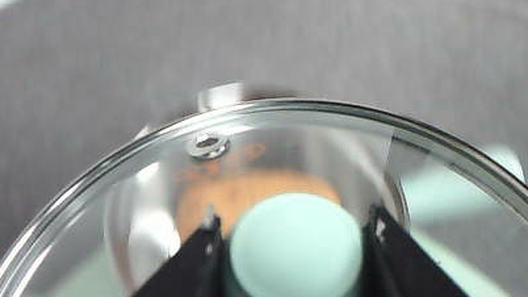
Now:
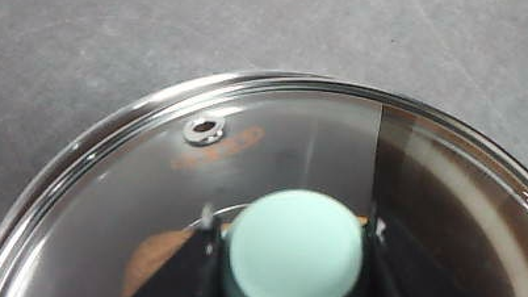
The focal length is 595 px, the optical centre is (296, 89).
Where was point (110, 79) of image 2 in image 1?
[166, 105]
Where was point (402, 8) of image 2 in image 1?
[374, 64]
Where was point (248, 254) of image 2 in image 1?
moved
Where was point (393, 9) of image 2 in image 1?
[368, 65]
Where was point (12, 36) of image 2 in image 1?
[100, 73]
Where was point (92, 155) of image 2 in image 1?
moved
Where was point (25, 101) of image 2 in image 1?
[109, 117]
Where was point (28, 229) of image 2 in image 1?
moved
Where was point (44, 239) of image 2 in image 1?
moved
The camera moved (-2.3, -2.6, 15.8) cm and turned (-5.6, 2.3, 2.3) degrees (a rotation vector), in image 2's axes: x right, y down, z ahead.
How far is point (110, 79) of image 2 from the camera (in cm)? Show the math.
In image 1: (166, 105)
Lens distortion: small
With the camera's turn undone = (166, 105) rotated by (5.6, -2.3, -2.3) degrees = (140, 52)
Disparity in x = 140 - 110 = 30 px
Pixels from centre = 140 - 296 = -156 px
Depth = (focal length * move right - pixels from centre * move ahead) / disparity = (595 * (-2.3) - (-156) * 15.8) / 30 = (-1368.5 - (-2464.8)) / 30 = 1096.3 / 30 = 36.5 cm
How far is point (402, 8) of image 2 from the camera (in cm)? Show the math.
In image 1: (374, 64)
Lens distortion: small
With the camera's turn undone = (374, 64) rotated by (5.6, -2.3, -2.3) degrees = (348, 3)
Disparity in x = 348 - 402 = -54 px
Pixels from centre = 348 - 296 = 52 px
Depth = (focal length * move right - pixels from centre * move ahead) / disparity = (595 * (-2.3) - 52 * 15.8) / (-54) = (-1368.5 - 821.6) / (-54) = -2190.1 / (-54) = 40.6 cm
